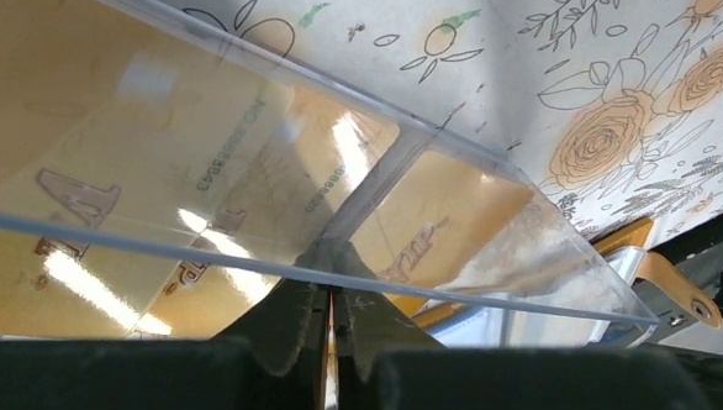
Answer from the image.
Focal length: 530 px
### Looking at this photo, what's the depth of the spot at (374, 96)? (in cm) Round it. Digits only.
13

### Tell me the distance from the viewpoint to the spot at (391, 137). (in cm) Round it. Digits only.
14

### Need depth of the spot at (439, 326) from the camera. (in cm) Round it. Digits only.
22

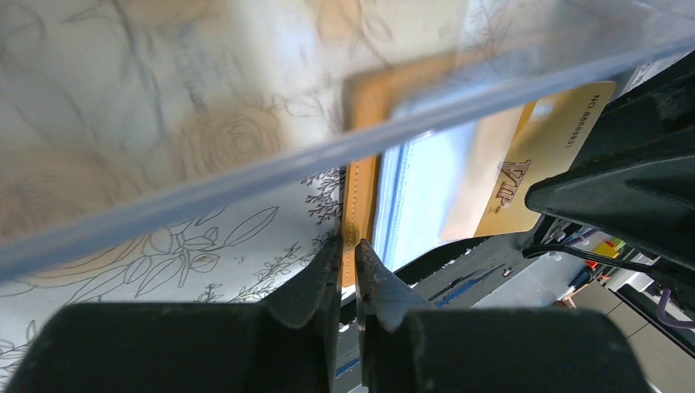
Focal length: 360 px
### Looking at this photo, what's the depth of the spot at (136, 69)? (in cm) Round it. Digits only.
7

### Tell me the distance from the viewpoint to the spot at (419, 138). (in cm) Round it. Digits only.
13

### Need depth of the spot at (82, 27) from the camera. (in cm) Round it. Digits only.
6

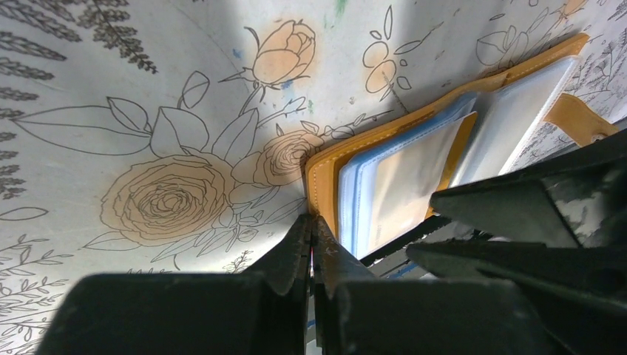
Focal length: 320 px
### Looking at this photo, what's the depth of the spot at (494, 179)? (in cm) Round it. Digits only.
14

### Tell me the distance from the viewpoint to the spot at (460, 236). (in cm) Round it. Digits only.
31

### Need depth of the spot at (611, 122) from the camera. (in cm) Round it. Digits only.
33

